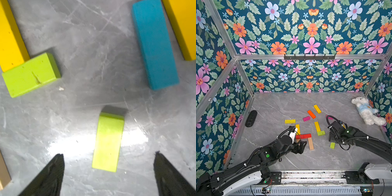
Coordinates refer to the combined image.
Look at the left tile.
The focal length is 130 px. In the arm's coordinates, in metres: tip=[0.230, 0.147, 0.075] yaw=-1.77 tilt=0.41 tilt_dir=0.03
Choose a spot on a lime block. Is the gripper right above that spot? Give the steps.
Lime block: at (107, 142)
Spot straight below the gripper: (108, 131)
Offset right in the picture ≈ -0.001 m
Offset up in the picture ≈ -0.012 m
Picture right, in the arm's axes = (cos(yaw), sin(yaw)) = (cos(-1.77), sin(-1.77)) = (-0.198, -0.980)
Picture up, in the arm's axes = (-sin(yaw), cos(yaw)) = (0.980, -0.198)
Move = offset right × picture right + offset up × picture up = -0.001 × (-0.198, -0.980) + (-0.012) × (0.980, -0.198) = (-0.012, 0.003) m
Goal = tip + move = (0.230, 0.147) + (-0.012, 0.003) = (0.218, 0.150) m
Length of the move = √((-0.012)² + 0.003²) = 0.012 m
Lined up (within 0.02 m)? 0.012 < 0.02, so yes
